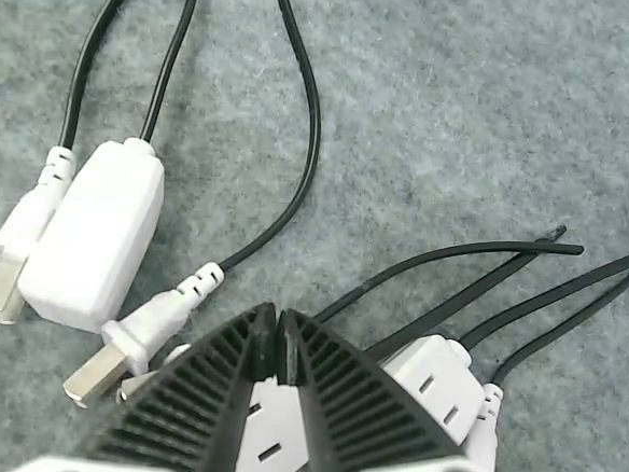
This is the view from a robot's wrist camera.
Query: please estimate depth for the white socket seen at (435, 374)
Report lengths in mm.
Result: ~152 mm.
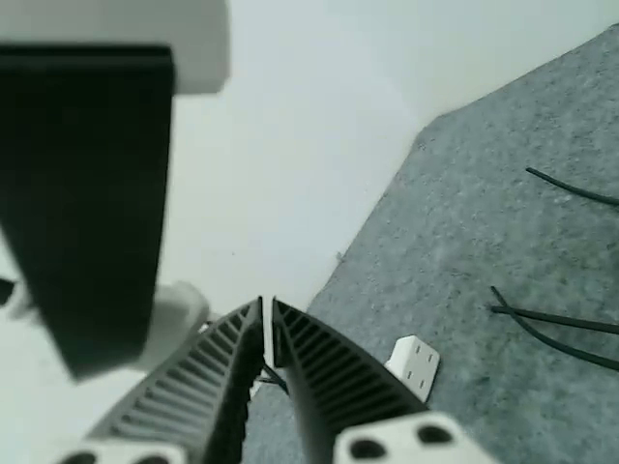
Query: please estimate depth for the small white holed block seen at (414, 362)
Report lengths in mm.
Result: ~322 mm.
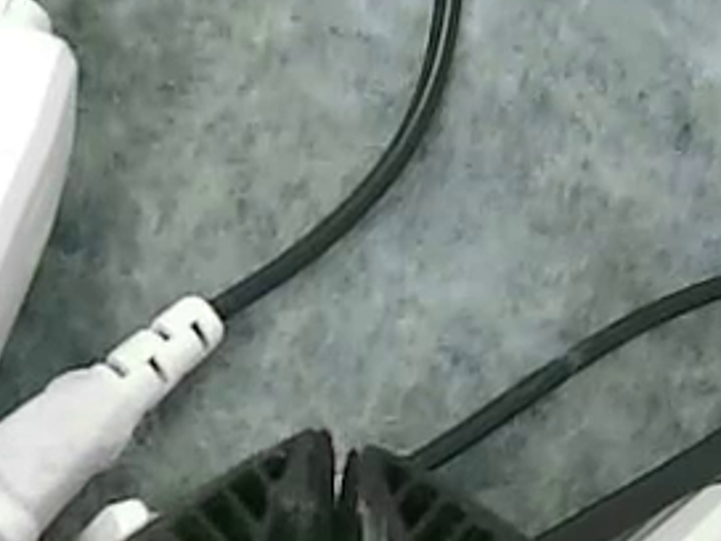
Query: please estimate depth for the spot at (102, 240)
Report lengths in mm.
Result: ~160 mm.
